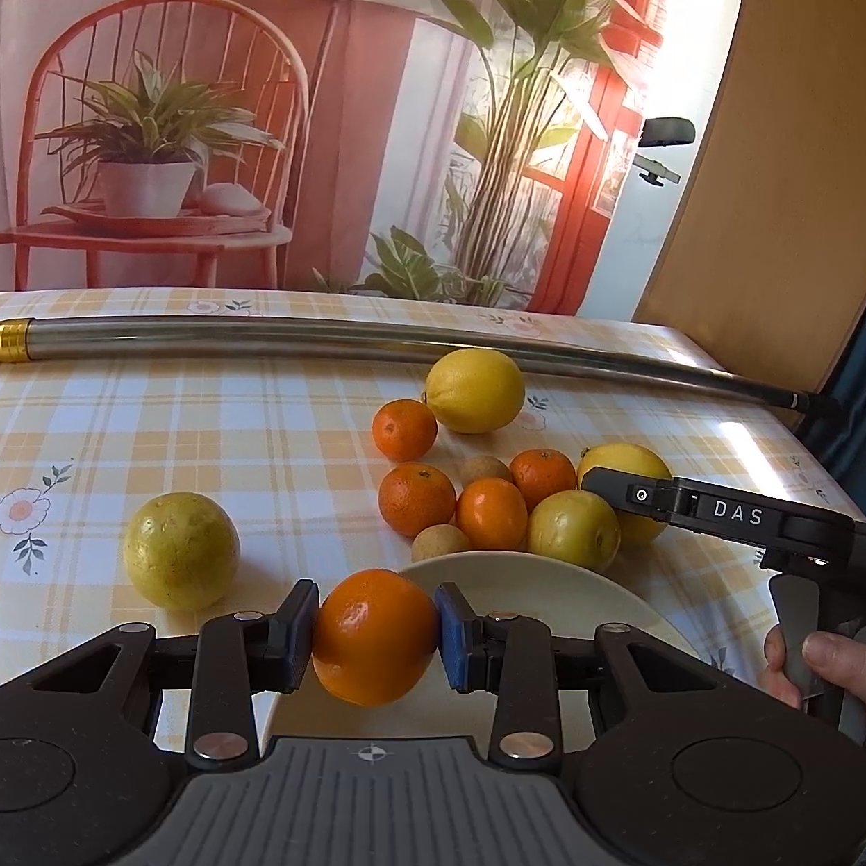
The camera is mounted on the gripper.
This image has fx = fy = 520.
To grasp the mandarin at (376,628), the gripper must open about 3.1 centimeters.
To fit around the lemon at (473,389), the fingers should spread 6.0 centimeters.
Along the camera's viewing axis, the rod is 29.4 centimeters out.
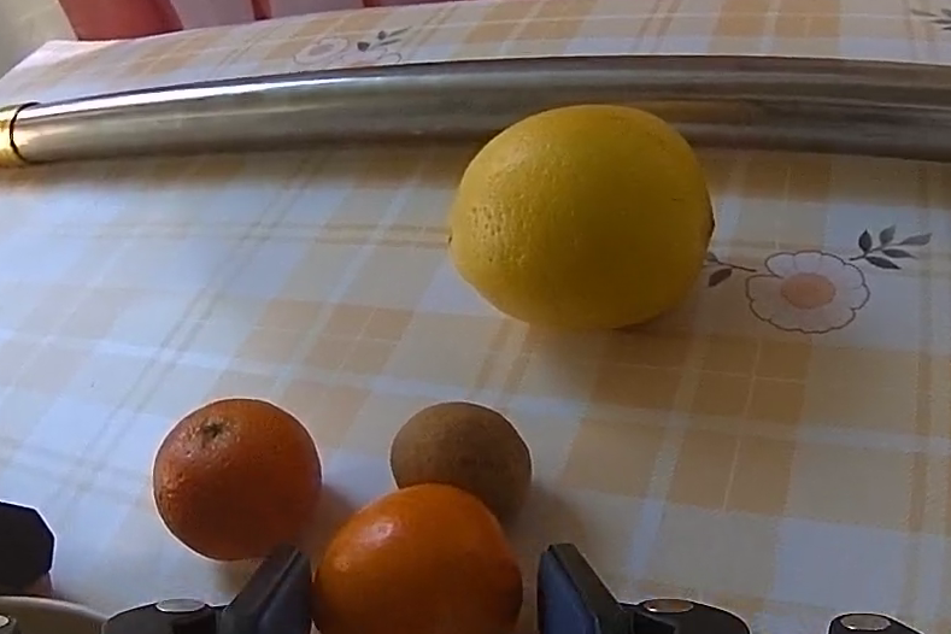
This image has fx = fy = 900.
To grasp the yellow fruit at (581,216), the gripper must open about 6.0 centimeters.
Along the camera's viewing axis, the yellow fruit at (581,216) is 18.7 centimeters out.
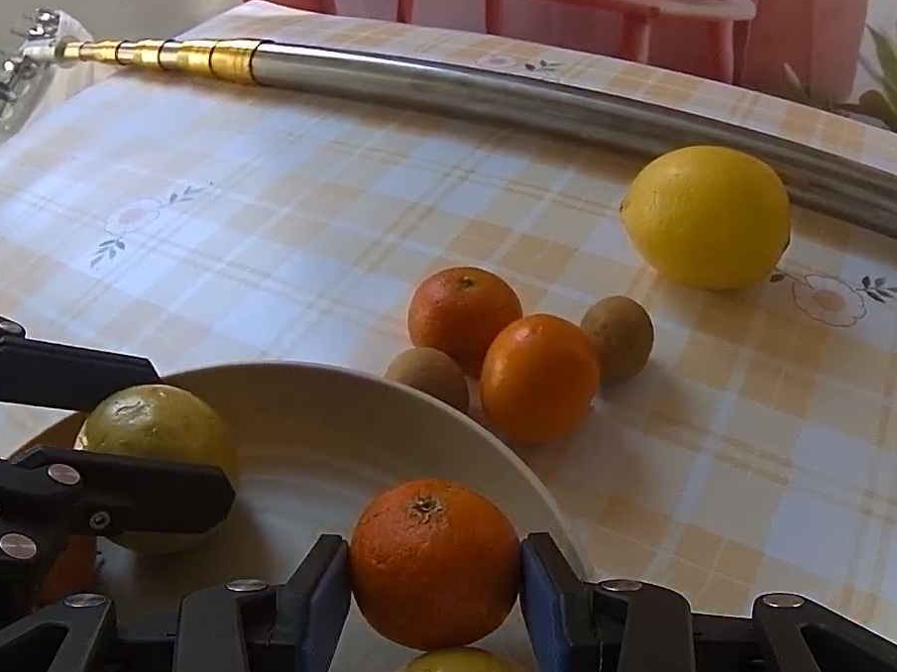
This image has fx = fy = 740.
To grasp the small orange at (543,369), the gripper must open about 3.4 centimeters.
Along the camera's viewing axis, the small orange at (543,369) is 20.7 centimeters out.
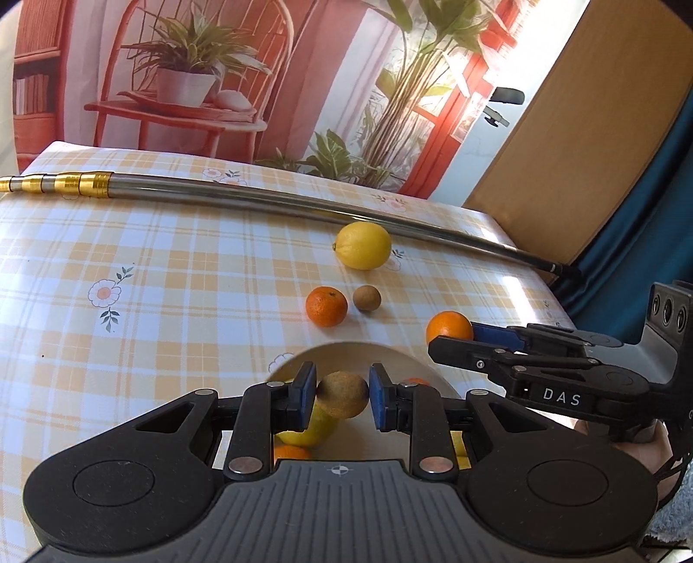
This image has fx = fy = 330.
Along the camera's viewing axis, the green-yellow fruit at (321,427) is 18.3 centimeters out.
